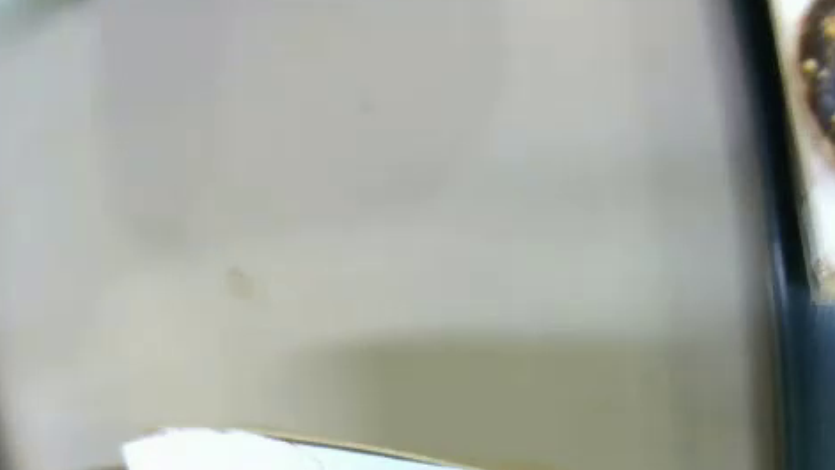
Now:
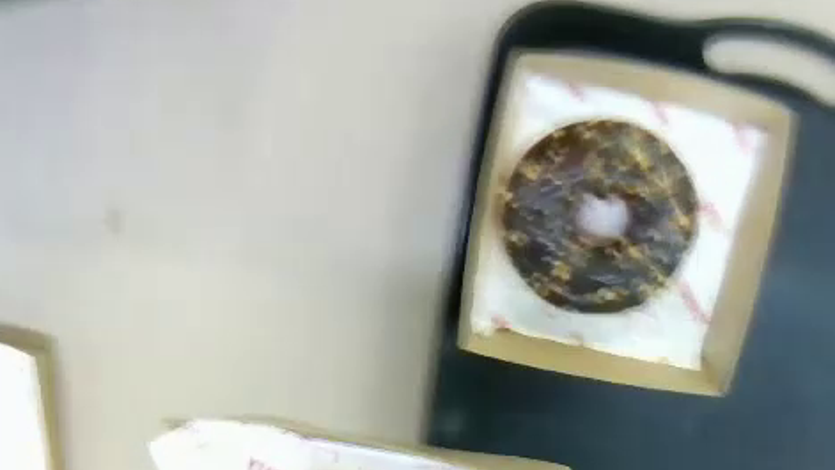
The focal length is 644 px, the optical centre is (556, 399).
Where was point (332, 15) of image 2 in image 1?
out of view
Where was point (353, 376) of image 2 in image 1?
[639, 405]
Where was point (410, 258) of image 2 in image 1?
[679, 216]
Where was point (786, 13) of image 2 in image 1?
out of view
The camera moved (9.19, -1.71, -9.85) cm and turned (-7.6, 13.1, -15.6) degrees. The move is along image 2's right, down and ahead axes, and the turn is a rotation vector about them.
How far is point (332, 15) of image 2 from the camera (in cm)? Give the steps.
Match in image 1: out of view, so can't triangulate
Depth by eye: about 28.3 cm
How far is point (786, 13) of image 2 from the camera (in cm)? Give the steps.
Match in image 1: out of view, so can't triangulate
Depth by eye: about 28.3 cm
